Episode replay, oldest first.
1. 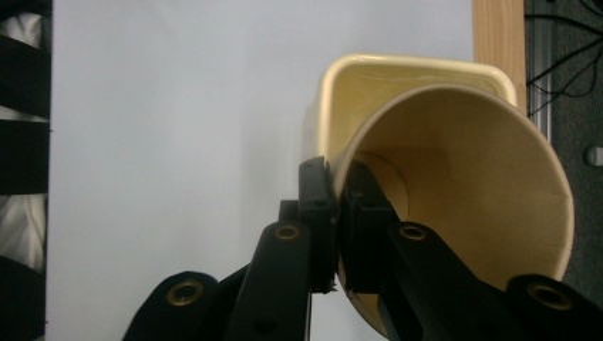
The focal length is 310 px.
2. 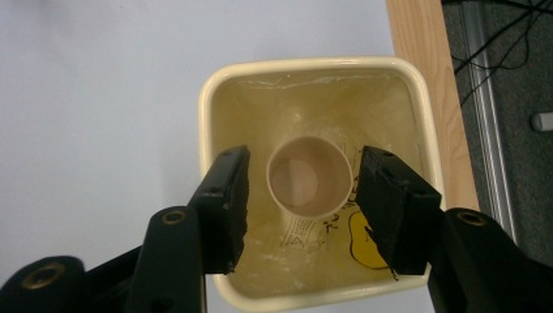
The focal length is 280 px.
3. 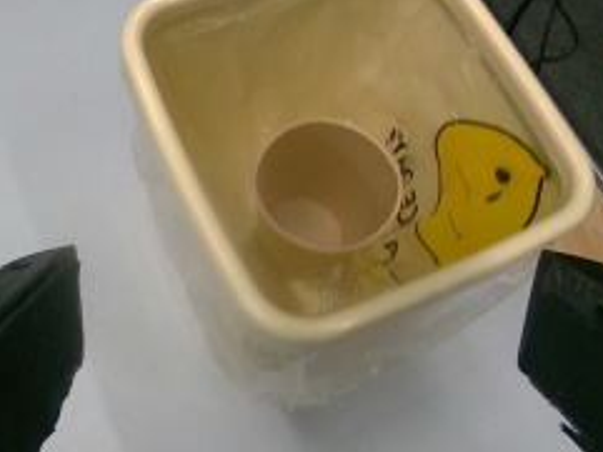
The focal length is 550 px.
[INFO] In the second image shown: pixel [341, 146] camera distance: 0.290 m
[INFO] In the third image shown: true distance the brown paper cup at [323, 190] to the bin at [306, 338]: 0.175 m
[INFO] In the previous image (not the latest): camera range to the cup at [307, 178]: 0.322 m
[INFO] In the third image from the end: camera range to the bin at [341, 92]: 0.243 m
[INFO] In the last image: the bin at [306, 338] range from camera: 0.181 m
